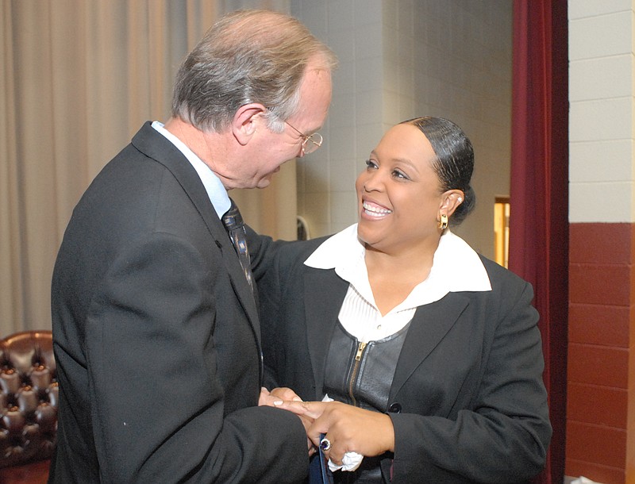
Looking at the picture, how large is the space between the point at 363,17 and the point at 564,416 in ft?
8.28

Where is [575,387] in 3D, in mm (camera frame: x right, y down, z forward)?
(1145, 648, 2535)

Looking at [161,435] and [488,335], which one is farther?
[488,335]

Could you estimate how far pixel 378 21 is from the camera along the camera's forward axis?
3.48 metres

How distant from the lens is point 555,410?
8.45 feet

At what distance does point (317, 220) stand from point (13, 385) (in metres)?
2.24

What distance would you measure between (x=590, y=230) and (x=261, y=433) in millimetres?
1950

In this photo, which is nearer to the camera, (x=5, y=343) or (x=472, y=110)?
(x=5, y=343)

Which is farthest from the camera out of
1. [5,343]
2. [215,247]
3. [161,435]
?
[5,343]

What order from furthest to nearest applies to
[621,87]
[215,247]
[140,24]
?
[140,24] → [621,87] → [215,247]

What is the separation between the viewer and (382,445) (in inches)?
54.4

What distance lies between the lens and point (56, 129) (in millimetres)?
2510

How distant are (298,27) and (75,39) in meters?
1.80

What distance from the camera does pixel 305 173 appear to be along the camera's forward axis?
3895mm

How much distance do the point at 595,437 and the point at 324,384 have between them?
1559 millimetres

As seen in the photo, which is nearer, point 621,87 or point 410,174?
point 410,174

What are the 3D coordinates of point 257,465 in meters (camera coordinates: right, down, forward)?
(-0.11, 0.41, 1.04)

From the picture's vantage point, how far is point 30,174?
2.42 m

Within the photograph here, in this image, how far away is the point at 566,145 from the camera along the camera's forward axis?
2562mm

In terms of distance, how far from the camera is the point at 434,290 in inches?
63.1

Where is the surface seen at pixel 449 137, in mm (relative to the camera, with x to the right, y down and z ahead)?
(380, -300, 1640)

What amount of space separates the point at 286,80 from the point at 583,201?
184 cm

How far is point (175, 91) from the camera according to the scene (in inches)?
46.0
